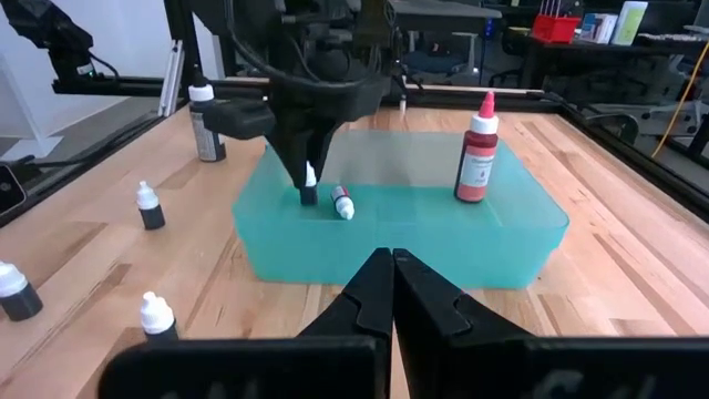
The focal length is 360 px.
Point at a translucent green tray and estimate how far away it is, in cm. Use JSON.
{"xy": [485, 242], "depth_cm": 26.3}
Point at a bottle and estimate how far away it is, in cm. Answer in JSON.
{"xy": [481, 136], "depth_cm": 36.8}
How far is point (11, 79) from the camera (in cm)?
222.2
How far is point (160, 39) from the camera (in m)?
3.01
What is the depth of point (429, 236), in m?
0.26
